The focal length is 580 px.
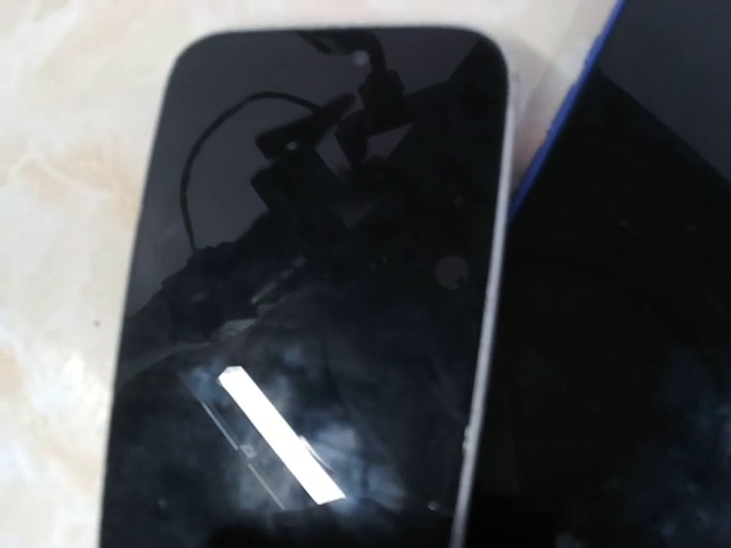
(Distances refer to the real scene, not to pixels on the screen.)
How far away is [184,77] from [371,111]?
0.040 metres

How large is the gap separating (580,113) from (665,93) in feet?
0.055

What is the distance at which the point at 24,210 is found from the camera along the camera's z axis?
0.122 metres

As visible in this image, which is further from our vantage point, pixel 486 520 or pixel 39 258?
pixel 39 258

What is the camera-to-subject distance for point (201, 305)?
0.103 m

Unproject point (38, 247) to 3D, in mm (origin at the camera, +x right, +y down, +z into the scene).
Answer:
(-72, -6, 121)

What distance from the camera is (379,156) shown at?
0.098 m

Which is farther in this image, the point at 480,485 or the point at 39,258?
the point at 39,258

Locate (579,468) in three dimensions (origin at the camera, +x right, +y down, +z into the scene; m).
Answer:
(0.038, 0.033, 0.094)

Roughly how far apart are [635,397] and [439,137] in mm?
56

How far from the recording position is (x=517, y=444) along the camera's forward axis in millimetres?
96

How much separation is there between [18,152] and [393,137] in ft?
0.295

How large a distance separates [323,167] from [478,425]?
51 mm

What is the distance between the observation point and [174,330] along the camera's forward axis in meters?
0.104

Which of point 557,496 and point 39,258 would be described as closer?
point 557,496

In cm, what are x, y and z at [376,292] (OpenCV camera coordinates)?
(0.3, 0.3, 9.6)

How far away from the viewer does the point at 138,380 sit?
106 millimetres

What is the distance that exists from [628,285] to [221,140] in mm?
78

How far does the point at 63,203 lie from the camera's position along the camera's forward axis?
0.121 meters

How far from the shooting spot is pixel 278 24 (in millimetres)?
119

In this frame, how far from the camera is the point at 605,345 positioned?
95 mm
